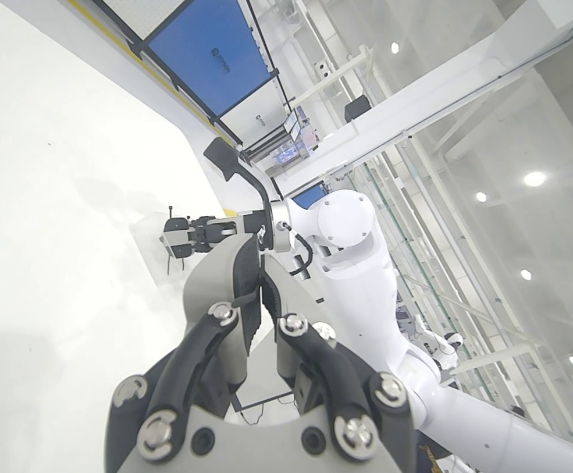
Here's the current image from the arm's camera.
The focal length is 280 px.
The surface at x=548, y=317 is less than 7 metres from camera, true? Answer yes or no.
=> Yes.
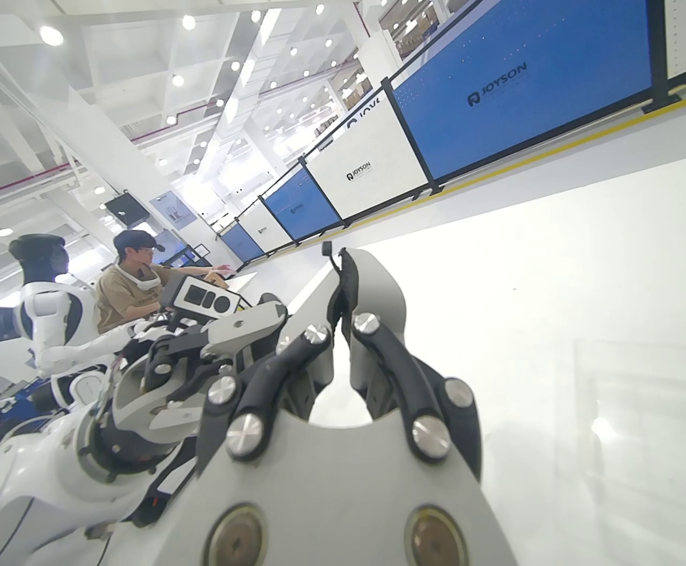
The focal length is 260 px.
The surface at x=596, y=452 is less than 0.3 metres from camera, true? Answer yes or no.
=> Yes.
